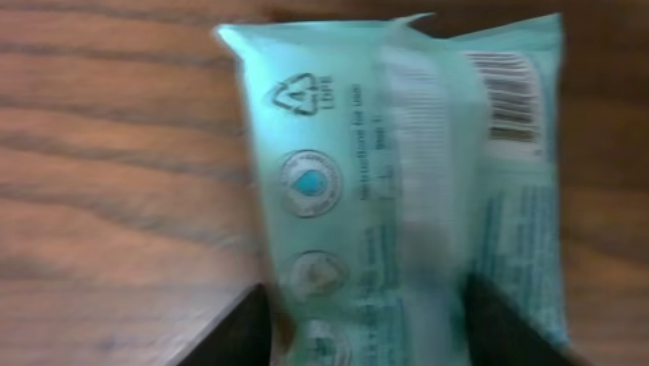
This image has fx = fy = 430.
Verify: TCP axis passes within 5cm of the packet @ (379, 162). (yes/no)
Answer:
Yes
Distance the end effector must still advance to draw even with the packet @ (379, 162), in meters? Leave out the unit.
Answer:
0.007
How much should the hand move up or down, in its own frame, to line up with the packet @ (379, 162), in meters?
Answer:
up by 0.035
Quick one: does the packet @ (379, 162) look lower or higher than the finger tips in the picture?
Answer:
Higher
